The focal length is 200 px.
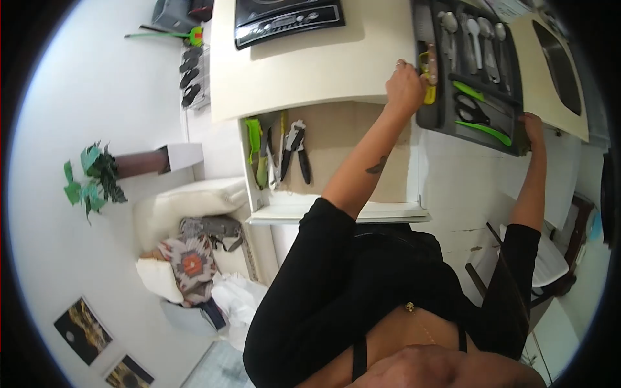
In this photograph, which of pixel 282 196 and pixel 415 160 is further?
pixel 282 196

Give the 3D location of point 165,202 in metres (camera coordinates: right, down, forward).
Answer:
(-0.915, 0.024, 0.996)

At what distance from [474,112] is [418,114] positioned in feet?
0.53

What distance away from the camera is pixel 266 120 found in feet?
1.80

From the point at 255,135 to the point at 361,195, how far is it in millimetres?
446

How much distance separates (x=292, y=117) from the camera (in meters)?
0.57

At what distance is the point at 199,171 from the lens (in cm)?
155.8

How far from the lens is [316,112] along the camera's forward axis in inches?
21.80

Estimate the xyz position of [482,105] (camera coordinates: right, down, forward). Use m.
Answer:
(0.405, -0.221, 0.300)

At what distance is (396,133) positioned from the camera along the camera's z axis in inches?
11.57

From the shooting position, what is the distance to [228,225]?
1.03 metres

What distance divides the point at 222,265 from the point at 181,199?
563 millimetres

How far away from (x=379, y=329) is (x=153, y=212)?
136.0cm

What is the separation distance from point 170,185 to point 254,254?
0.93 metres

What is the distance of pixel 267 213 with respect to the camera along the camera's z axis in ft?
2.17

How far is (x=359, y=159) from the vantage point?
296 millimetres

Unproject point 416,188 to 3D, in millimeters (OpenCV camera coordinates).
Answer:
(322, -33, 555)

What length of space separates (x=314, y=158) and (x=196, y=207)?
783mm

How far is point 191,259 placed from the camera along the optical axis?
1074mm
